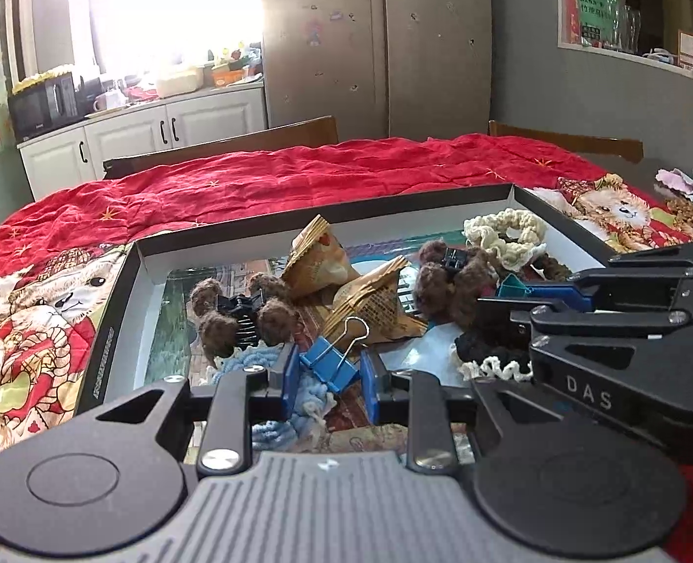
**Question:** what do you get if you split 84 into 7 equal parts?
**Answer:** 12 each

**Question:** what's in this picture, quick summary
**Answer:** A black gripper reaches toward a shallow tray of fuzzy hair ties and small wrapped items on a red festive tablecloth, with a kitchen behind.

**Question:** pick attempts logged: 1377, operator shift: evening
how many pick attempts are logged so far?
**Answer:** 1377 pick attempts are logged.

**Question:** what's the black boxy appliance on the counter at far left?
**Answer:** a microwave

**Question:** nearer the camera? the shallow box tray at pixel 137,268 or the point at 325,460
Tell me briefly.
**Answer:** The nearer one is the point at 325,460.

